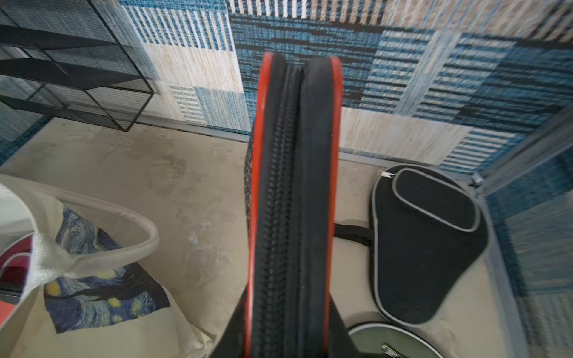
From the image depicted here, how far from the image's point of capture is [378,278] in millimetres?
326

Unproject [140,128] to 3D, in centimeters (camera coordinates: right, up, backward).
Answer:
(-40.7, 12.9, -57.0)

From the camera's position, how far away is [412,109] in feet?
1.272

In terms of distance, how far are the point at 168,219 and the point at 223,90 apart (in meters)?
0.294

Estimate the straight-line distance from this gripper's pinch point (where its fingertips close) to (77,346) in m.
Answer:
0.216

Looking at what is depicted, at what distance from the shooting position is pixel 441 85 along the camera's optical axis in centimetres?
34.1

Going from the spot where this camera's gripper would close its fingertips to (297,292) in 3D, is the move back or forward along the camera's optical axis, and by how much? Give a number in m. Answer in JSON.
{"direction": "back", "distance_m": 0.038}

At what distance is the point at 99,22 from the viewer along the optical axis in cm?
40.9

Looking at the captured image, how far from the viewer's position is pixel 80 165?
0.511 m

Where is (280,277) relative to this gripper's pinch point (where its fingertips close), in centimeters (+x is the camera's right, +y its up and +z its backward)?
(-0.1, 2.4, 3.8)

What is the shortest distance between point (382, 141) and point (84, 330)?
21.31 inches

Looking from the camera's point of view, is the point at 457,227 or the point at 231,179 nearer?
the point at 457,227

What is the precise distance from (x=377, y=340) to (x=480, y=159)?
0.406 metres

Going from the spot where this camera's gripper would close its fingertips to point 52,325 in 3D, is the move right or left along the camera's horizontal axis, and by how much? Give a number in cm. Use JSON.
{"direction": "left", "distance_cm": 19.5}

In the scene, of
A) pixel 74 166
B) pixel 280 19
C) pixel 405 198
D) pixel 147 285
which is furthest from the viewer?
pixel 74 166

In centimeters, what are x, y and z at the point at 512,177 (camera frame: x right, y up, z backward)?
(46.3, 0.0, -40.4)

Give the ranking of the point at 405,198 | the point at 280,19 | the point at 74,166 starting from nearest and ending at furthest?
the point at 280,19 → the point at 405,198 → the point at 74,166

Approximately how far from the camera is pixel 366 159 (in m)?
0.500

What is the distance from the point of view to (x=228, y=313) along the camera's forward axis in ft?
1.099

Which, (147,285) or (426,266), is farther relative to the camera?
(426,266)

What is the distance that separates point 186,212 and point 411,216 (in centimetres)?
44.5

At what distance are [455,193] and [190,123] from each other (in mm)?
657

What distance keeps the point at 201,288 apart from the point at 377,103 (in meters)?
0.461

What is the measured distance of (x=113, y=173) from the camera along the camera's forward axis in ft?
1.622

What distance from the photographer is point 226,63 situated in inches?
16.39

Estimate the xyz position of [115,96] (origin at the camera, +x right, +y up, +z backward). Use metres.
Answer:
(-0.451, 0.202, -0.540)
